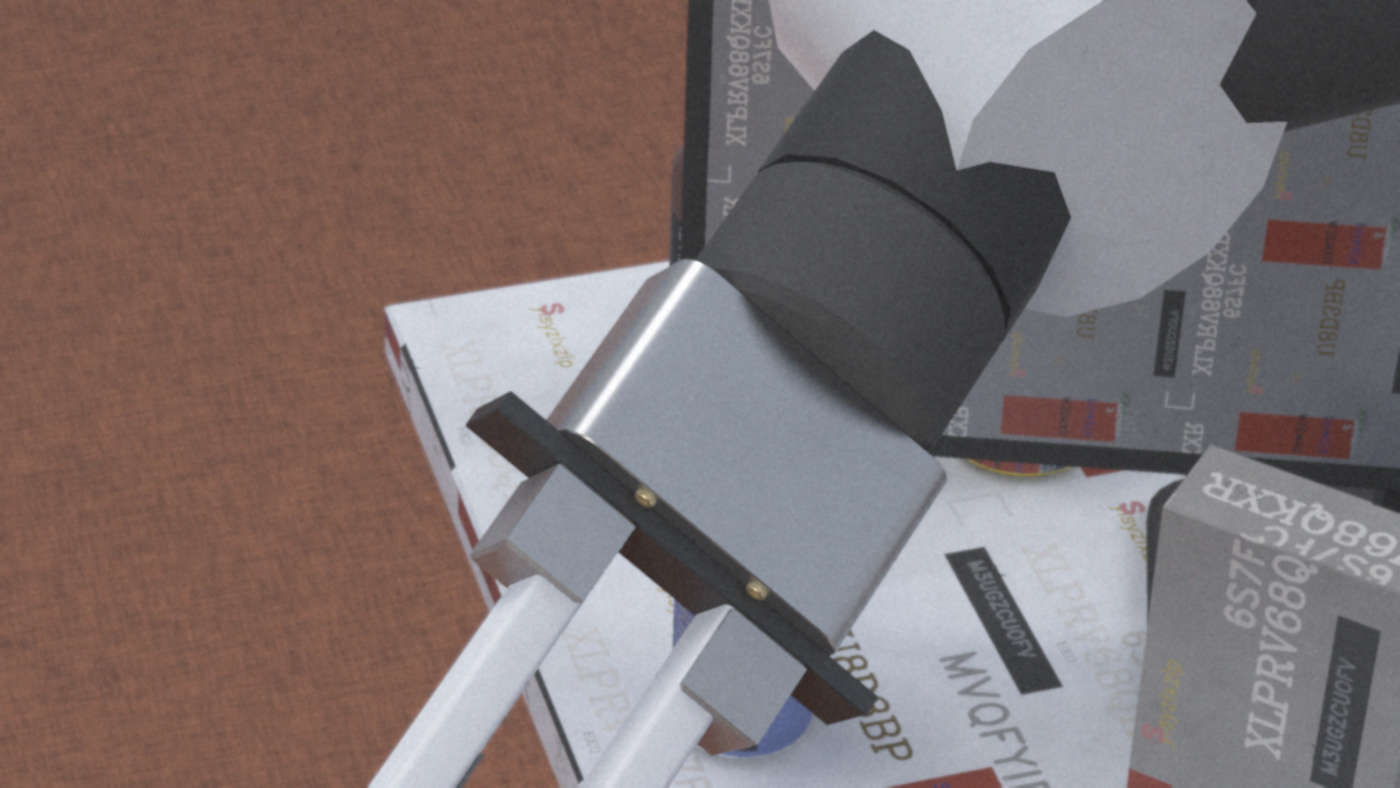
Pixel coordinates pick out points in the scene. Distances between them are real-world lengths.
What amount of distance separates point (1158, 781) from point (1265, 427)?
151 millimetres

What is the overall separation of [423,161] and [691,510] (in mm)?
2491

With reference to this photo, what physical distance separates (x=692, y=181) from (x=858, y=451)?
1.627ft

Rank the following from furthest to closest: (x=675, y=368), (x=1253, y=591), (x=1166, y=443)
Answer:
(x=1166, y=443)
(x=1253, y=591)
(x=675, y=368)

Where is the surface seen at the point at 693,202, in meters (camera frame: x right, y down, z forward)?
(-0.002, -0.069, 1.398)

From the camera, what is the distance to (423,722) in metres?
0.866

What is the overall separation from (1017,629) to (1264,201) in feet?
0.718

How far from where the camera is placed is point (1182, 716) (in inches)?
52.88

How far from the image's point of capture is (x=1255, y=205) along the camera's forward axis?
4.521ft

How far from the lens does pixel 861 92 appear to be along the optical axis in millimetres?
925

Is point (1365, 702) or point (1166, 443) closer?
point (1365, 702)

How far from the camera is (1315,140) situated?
4.459ft

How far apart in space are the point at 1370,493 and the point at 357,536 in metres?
1.497

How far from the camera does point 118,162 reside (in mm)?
3341

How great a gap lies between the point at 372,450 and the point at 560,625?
217.9cm

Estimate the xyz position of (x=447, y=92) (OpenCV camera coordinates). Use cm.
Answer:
(-22.3, -26.6, 344.0)

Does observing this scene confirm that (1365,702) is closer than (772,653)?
No

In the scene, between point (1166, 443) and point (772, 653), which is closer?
point (772, 653)

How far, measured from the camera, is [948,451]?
1458 millimetres

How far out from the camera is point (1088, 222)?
94.0cm

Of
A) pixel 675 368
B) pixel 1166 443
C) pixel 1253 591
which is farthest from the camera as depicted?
pixel 1166 443

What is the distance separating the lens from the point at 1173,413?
1.438 metres

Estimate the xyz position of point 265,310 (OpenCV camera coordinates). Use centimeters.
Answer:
(-35.4, -6.8, 318.1)
